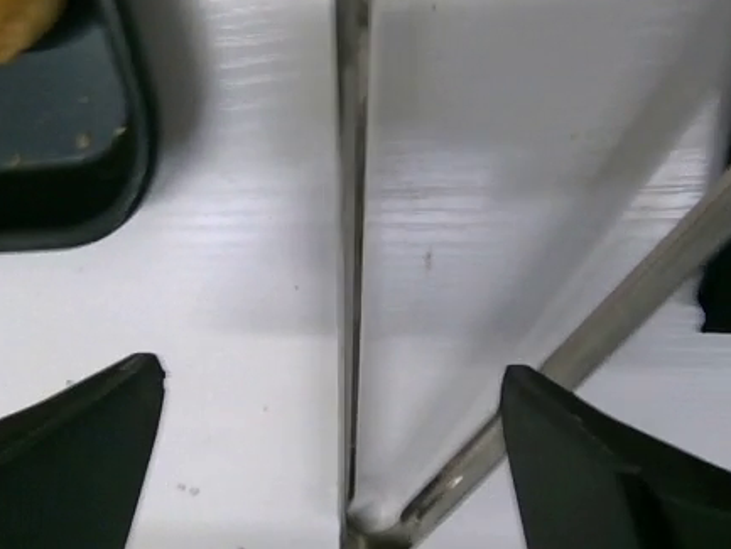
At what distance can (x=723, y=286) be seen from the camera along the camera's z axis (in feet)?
0.591

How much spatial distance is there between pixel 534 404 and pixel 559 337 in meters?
0.086

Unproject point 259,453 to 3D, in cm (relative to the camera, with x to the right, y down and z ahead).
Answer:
(-4.0, 6.7, 24.5)

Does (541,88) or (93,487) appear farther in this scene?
(541,88)

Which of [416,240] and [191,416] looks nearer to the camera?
[416,240]

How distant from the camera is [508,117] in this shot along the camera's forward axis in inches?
6.68

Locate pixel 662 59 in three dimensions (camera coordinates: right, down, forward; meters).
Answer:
(0.070, -0.051, 0.159)

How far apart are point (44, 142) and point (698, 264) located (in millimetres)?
184

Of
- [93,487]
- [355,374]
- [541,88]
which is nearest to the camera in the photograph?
[93,487]

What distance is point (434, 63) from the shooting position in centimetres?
16.5

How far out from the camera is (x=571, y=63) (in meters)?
0.161

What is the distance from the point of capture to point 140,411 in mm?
138

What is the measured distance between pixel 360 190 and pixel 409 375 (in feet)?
0.220

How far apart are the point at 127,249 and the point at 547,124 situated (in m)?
0.128

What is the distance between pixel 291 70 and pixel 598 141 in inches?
3.15

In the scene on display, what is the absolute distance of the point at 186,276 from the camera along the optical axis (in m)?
0.207

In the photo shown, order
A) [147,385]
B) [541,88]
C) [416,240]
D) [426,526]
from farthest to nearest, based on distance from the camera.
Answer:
[426,526], [416,240], [541,88], [147,385]

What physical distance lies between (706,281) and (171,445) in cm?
19.1

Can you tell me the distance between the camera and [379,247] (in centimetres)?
19.3

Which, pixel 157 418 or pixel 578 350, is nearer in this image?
pixel 157 418

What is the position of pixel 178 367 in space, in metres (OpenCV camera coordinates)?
(-0.065, 0.032, 0.227)

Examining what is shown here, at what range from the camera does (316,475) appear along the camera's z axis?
0.248 meters

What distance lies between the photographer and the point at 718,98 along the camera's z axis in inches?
6.36
